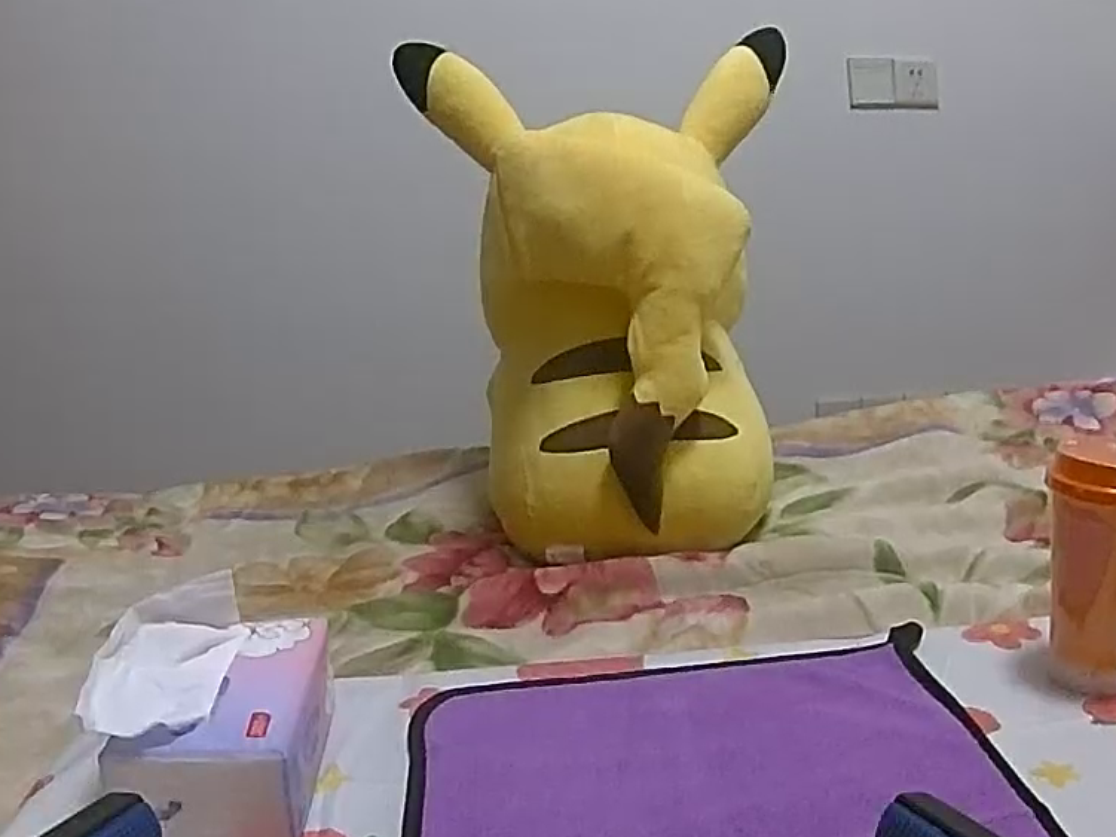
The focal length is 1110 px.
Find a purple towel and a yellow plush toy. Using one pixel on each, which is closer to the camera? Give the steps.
Purple towel: pixel (709, 805), depth ≈ 51.2 cm
Yellow plush toy: pixel (620, 321), depth ≈ 85.6 cm
Depths: 51.2 < 85.6
Closer to the camera: purple towel
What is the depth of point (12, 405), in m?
1.84
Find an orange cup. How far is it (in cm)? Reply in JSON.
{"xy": [1110, 567], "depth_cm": 55.3}
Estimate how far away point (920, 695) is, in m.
0.59
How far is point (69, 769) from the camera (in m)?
0.58
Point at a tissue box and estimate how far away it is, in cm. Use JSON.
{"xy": [217, 730], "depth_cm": 49.7}
